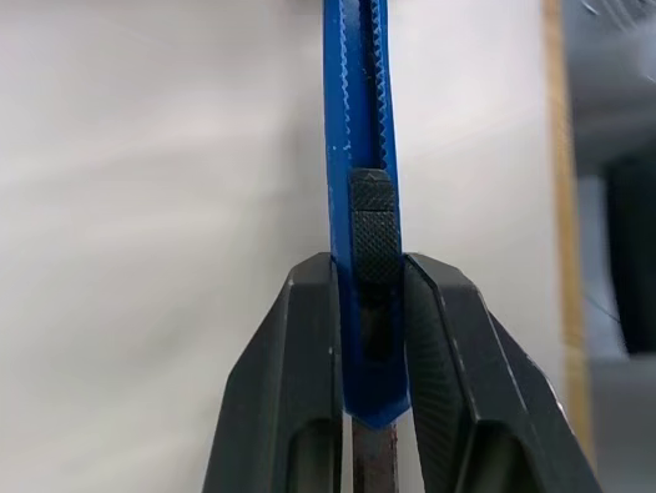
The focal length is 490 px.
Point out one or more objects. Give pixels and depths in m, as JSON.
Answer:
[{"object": "blue cutter", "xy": [359, 172], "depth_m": 0.097}]

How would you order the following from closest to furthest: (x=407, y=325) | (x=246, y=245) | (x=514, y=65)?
(x=407, y=325)
(x=246, y=245)
(x=514, y=65)

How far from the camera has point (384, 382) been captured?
0.295 feet

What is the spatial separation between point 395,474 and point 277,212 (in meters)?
0.066

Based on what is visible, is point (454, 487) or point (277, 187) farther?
point (277, 187)

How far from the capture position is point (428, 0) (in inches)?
6.38

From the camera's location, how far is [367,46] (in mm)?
110

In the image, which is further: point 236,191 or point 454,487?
point 236,191

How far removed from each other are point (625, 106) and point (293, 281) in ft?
1.220

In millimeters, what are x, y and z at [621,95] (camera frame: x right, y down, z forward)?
(220, -113, 359)

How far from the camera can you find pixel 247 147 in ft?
0.431

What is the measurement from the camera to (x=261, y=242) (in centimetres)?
12.2

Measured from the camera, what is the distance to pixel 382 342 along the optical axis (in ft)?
0.299

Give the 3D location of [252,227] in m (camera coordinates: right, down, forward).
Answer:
(-0.019, -0.005, 0.124)

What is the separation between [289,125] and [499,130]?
2.50 inches

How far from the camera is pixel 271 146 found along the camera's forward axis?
0.132m

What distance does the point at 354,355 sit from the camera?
0.090 meters

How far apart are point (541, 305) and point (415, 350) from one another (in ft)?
0.210
